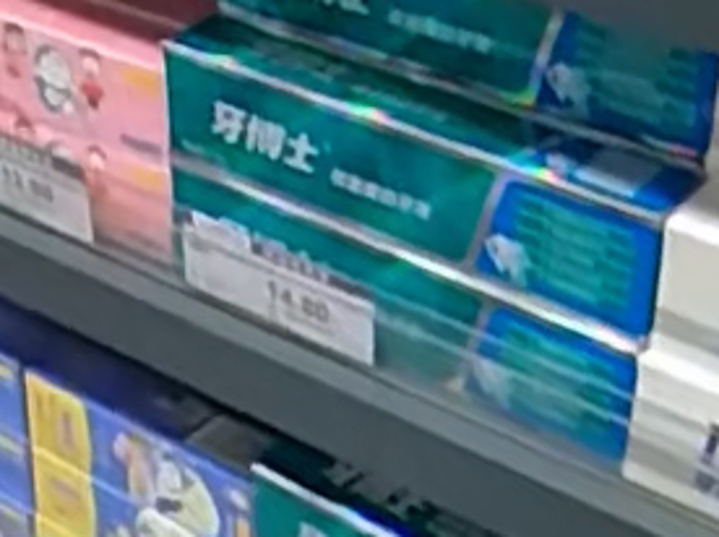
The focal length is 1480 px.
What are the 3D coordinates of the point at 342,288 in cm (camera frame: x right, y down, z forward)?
(-0.7, 0.8, 59.6)

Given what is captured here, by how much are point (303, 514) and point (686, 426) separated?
0.213 meters

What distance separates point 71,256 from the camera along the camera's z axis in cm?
67.8

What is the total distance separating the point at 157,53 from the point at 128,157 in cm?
5.3

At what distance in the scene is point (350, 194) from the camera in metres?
0.585

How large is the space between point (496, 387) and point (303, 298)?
90 millimetres

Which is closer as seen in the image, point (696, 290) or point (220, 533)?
point (696, 290)

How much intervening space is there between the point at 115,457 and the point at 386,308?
227mm

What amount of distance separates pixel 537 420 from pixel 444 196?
3.79 inches

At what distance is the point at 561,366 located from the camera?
0.553 metres

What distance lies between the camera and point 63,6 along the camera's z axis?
667 millimetres

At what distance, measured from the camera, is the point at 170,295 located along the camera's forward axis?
652 millimetres

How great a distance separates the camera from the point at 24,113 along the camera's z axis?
26.69 inches

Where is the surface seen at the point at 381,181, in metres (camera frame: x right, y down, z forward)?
(0.009, -0.034, 0.571)

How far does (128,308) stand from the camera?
65.8cm

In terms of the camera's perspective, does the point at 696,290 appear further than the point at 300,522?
No

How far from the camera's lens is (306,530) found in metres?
0.682

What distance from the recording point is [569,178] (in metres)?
0.525

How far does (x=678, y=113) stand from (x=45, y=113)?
29.1 cm

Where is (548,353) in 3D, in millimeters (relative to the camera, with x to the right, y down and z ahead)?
(71, 32, 553)
